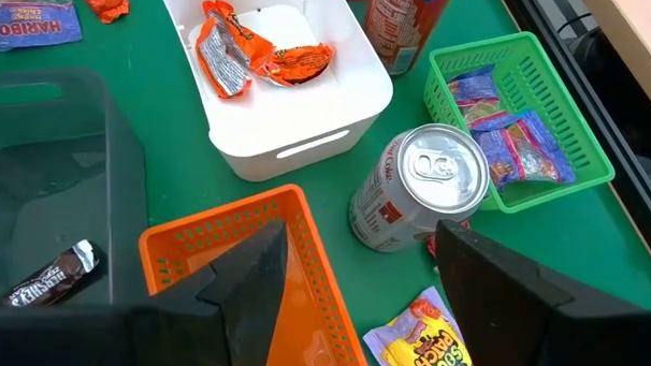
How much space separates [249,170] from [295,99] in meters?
0.10

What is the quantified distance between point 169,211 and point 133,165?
47 millimetres

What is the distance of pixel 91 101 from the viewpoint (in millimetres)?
260

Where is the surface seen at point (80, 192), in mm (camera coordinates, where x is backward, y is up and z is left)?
(-286, -8, 202)

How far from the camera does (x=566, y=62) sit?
1.227ft

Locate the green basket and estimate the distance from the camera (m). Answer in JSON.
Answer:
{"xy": [544, 108], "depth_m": 0.326}

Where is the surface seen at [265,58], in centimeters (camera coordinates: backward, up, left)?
(-32.2, 11.5, 5.5)

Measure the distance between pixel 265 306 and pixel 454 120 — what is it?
25.9 cm

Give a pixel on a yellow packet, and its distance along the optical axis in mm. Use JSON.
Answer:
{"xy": [425, 339], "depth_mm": 259}

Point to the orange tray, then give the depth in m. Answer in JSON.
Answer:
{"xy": [299, 303], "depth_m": 0.277}

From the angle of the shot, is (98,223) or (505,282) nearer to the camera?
(505,282)

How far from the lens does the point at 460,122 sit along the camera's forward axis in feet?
0.94

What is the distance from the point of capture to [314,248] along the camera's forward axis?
0.24m

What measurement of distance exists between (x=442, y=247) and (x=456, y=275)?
0.01 m

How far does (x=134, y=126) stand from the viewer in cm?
31.1

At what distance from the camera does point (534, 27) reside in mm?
391

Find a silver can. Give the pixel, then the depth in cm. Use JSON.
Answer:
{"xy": [421, 200], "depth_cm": 18.7}

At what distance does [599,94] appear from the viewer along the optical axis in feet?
2.54

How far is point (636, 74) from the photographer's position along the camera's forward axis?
0.40 meters

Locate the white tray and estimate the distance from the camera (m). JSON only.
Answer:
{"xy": [306, 118], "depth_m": 0.329}

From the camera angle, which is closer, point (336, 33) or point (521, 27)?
point (336, 33)

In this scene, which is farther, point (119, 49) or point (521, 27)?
point (521, 27)
